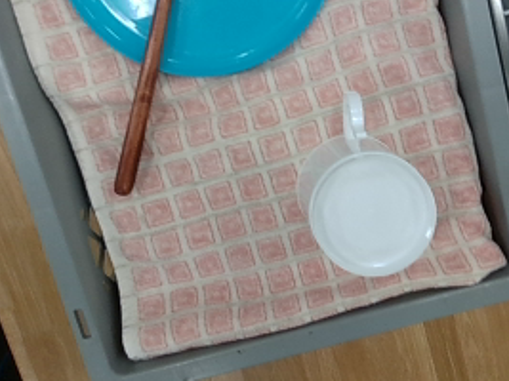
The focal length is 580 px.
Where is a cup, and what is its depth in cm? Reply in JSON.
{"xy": [366, 202], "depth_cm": 30.9}
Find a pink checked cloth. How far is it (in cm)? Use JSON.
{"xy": [220, 261], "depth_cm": 39.4}
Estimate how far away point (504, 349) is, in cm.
50.6
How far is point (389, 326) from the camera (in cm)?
37.4
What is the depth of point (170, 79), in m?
0.37
